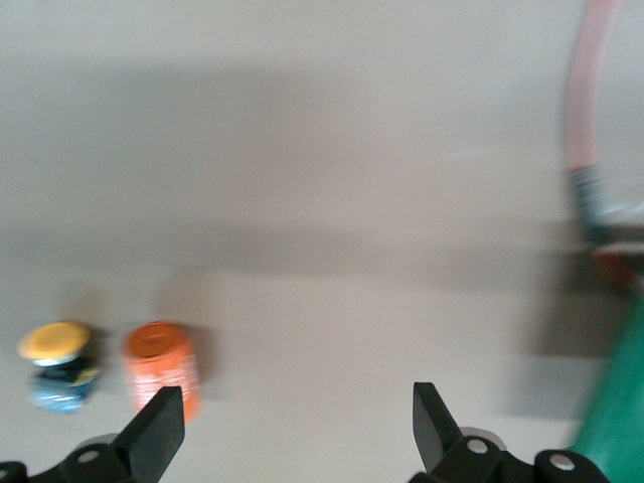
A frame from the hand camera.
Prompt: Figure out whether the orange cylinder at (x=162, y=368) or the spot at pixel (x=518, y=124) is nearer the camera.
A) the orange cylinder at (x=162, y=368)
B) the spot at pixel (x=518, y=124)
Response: B)

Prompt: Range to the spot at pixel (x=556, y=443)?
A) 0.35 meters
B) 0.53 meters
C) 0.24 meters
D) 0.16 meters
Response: A)

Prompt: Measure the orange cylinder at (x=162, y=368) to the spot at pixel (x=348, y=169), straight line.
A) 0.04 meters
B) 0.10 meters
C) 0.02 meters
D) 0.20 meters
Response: D)

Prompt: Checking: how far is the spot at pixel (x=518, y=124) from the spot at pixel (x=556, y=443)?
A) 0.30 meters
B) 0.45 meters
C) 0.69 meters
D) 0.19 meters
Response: A)

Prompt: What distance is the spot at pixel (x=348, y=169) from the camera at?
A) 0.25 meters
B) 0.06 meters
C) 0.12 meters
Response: A)

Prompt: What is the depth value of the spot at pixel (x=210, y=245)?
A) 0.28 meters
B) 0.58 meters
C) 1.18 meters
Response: A)

